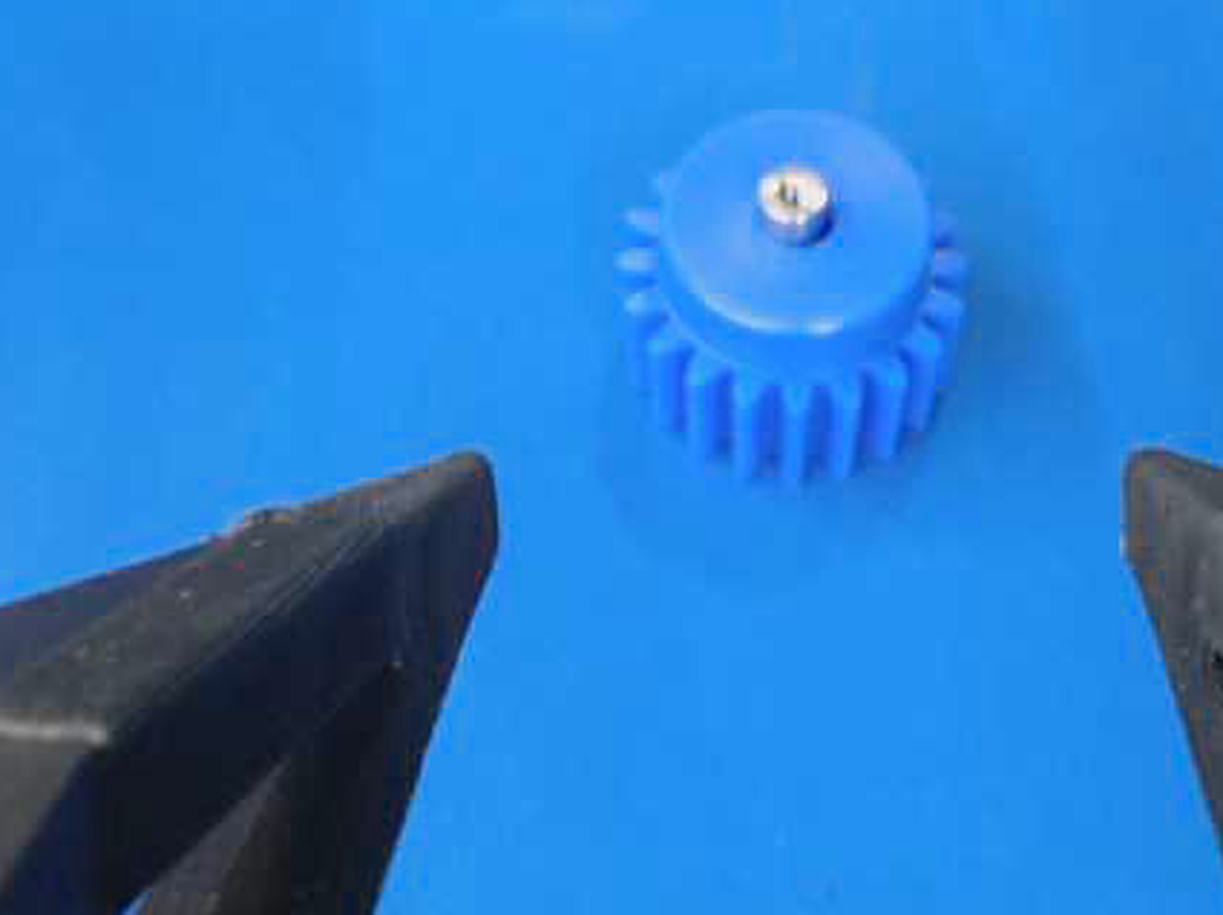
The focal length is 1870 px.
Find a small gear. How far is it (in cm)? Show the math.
Location: (795, 269)
Edges: (792, 113), (792, 481)
Span in pixels = 481 − 113 = 368 px
Physical span ≈ 7.0 cm
Distance from the camera = focal length × physical span / span in pixels = 1870 × 7.0 / 368 = 35.6 cm
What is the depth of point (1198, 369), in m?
0.382
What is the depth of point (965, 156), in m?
0.406
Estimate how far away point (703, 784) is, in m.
0.333
